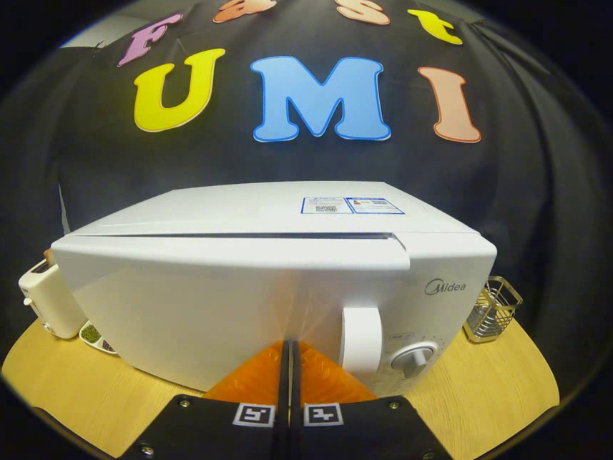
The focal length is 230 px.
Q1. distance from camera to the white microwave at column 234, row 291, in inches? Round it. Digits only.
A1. 5

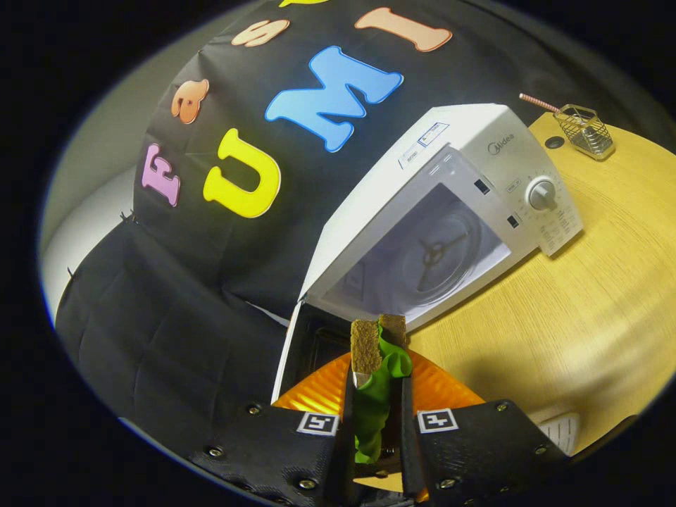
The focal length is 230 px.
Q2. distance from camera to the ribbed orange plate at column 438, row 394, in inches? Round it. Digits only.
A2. 3

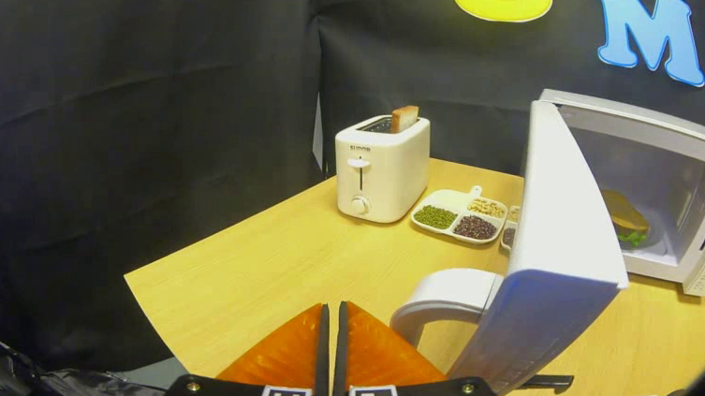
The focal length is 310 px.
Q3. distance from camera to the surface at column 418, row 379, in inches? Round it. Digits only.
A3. 3

